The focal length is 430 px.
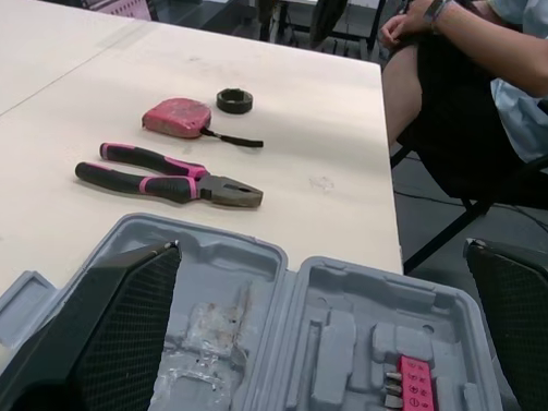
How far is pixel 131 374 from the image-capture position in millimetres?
73

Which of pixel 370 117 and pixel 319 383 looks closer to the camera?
pixel 319 383

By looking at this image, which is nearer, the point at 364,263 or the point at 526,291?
the point at 526,291

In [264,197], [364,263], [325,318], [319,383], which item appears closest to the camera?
[319,383]

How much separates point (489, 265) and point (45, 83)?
1.751ft

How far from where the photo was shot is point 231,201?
35.0 cm

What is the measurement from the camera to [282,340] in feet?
0.768

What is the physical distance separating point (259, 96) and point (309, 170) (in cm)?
17.1

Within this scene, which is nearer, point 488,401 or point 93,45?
point 488,401

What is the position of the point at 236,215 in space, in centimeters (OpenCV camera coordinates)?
(-3.0, 0.8, 34.8)

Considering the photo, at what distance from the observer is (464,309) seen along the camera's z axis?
0.266 metres

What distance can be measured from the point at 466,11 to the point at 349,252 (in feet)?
2.232

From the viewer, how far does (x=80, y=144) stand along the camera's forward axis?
0.408m

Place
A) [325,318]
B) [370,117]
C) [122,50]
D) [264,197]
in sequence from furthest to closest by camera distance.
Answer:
[122,50]
[370,117]
[264,197]
[325,318]

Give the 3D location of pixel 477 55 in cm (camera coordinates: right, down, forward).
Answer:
(37.8, -28.0, 79.1)

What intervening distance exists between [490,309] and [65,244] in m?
0.286

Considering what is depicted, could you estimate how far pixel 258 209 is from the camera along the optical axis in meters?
0.357

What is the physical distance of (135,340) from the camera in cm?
7.5

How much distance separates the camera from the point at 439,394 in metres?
0.219

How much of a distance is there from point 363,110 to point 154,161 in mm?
290

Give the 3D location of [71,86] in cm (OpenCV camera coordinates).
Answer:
(-23.2, -13.6, 50.4)

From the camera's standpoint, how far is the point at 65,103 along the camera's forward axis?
1.543 ft

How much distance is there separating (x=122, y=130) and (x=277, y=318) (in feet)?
0.920
